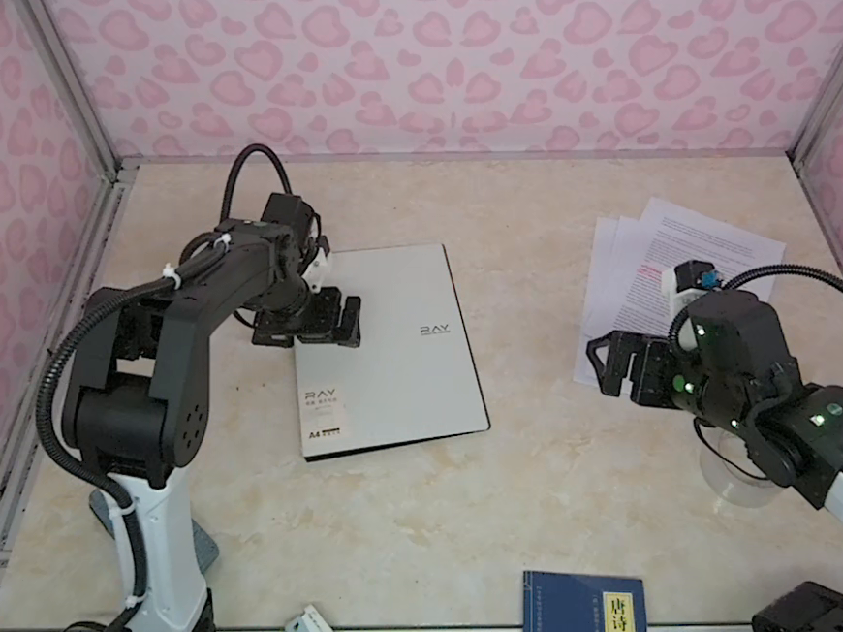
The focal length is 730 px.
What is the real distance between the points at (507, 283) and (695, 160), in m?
0.43
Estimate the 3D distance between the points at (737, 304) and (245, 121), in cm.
84.7
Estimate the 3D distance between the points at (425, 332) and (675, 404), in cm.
39.2
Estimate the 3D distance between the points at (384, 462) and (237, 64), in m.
0.63
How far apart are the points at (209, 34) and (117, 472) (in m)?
0.70
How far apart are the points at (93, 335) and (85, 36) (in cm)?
67.9
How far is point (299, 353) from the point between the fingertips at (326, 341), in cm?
3.8
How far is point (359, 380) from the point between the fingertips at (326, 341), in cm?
7.2
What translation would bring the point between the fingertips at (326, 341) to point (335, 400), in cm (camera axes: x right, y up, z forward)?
1.9, -6.7, -5.5
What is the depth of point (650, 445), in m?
0.92
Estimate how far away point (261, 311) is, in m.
0.92
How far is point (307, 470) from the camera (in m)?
0.90
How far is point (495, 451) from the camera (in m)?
0.91
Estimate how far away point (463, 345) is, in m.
1.00
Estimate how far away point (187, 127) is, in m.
1.21
